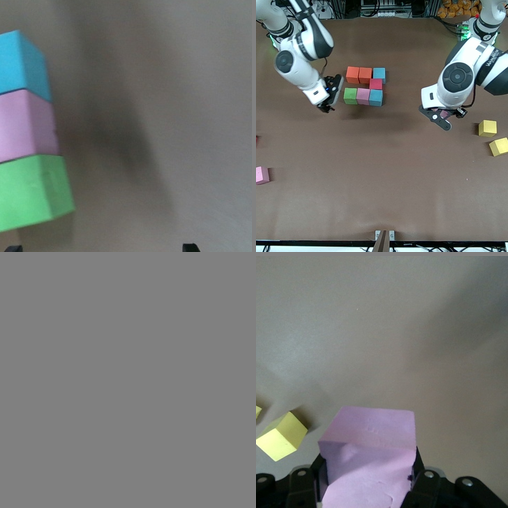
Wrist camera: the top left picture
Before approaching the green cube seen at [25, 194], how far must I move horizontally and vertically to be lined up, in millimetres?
left by 73 millimetres; up by 12 millimetres
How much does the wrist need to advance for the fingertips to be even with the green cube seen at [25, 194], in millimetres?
75 millimetres
